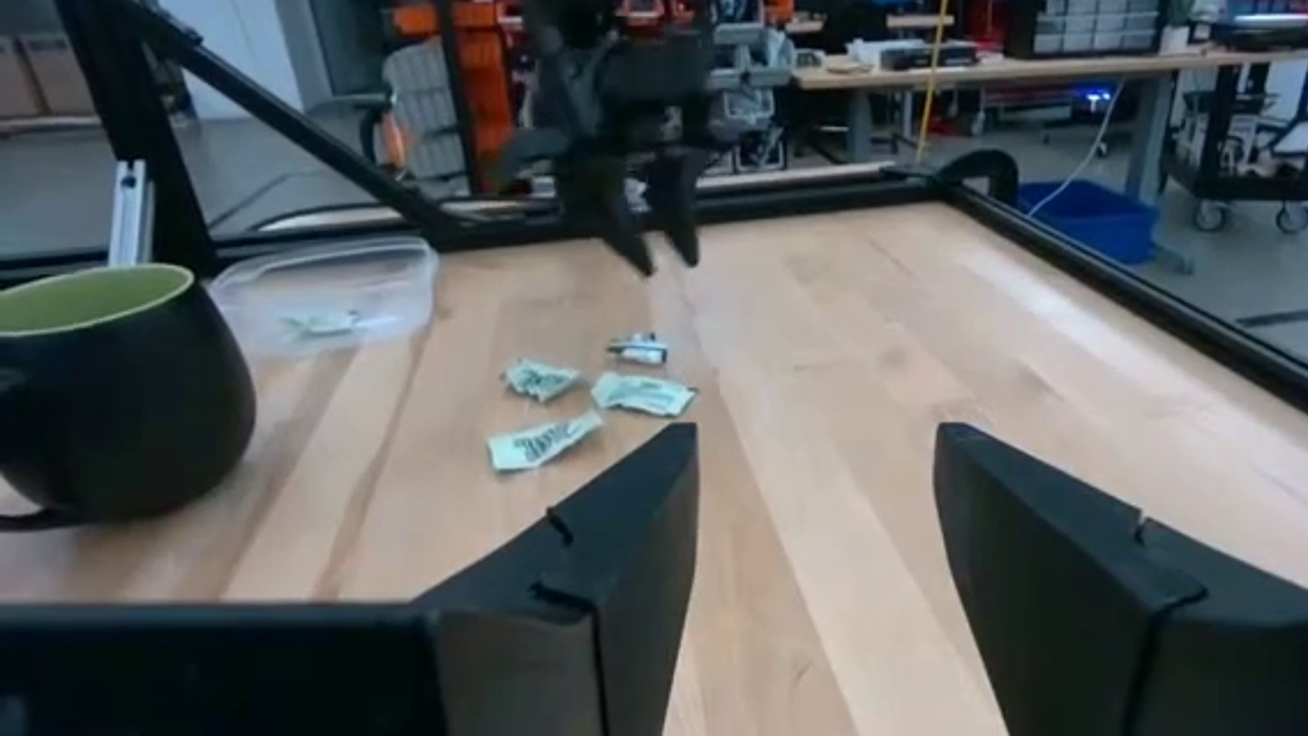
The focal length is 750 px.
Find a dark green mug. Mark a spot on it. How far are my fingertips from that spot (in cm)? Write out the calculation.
Where the fingertips would meet: at (814, 450), depth ≈ 10.9 cm
Dark green mug: at (125, 377), depth ≈ 32.3 cm
Forward = object depth − fingertip depth = 32.3 − 10.9 = 21.4 cm
Right of the fingertips ≈ -28.0 cm
Down from the fingertips ≈ 0.5 cm
Total distance = √(forward² + right² + down²) = √(21.4² + (-28.0)² + 0.5²) = 35.2 cm
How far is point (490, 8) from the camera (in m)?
2.369
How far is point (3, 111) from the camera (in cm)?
456.1
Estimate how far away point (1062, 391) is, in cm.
43.2
